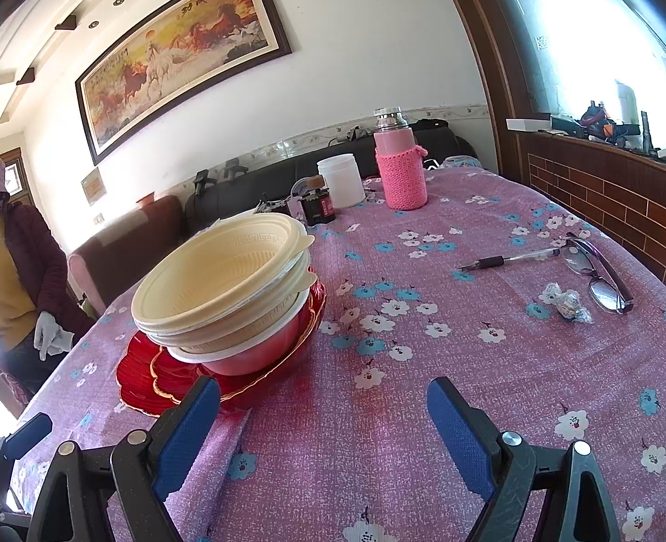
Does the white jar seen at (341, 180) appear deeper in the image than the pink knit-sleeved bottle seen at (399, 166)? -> Yes.
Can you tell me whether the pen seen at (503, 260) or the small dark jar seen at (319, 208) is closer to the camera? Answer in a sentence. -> It's the pen.
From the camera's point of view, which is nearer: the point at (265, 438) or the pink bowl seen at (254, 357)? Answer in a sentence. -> The point at (265, 438) sits closer.
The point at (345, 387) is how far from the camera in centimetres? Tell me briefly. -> About 18.7 cm from the camera.
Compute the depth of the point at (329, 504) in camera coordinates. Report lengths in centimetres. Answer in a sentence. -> The point at (329, 504) sits about 11.1 cm away.
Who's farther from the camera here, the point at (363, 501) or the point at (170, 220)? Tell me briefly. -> The point at (170, 220).
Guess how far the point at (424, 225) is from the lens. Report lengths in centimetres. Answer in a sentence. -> It's 40.5 cm away.
